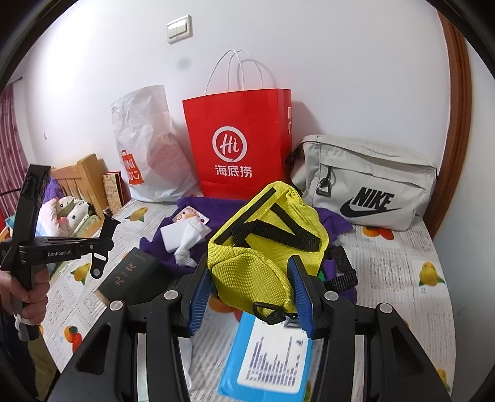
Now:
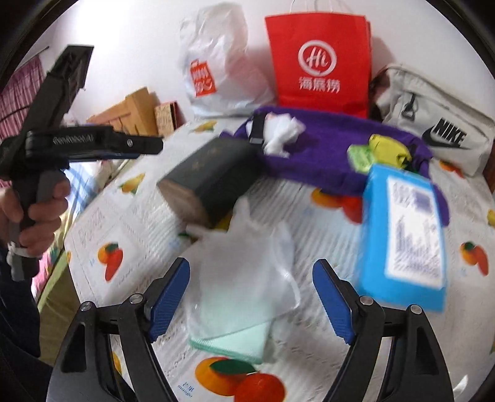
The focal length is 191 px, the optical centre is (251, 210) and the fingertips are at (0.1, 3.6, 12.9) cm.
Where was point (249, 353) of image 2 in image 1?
out of view
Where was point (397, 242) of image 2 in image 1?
[251, 358]
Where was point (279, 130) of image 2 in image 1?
[185, 238]
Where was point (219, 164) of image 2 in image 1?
[135, 278]
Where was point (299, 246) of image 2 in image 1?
[196, 344]
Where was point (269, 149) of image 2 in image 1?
[177, 257]
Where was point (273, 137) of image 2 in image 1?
[181, 245]
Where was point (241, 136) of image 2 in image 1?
[158, 242]
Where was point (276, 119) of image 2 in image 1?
[183, 226]
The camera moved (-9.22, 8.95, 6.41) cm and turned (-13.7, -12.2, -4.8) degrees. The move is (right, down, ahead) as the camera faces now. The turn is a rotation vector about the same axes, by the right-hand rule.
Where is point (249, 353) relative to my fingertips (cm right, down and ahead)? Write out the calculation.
In image 1: out of view, so can't triangulate
Depth by eye ≈ 12.7 cm
Right of the camera ≈ -0.2 cm
Down from the camera ≈ 11.9 cm
From the fingertips = (right, down, depth) − fingertips = (-0.2, 11.9, 12.7) − (0.1, 3.6, 12.9) = (-0.3, 8.3, -0.2) cm
Is that point where the fingertips would close? no
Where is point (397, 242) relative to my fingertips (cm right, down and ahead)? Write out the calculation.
In image 1: (251, 358)
Lens distortion: too large to triangulate
Depth by eye ≈ 12.0 cm
Right of the camera ≈ 11.8 cm
Down from the camera ≈ 2.6 cm
From the fingertips = (right, down, depth) − fingertips = (11.8, 2.6, 12.0) − (0.1, 3.6, 12.9) = (11.7, -1.0, -0.9) cm
Is that point where the fingertips would close? no
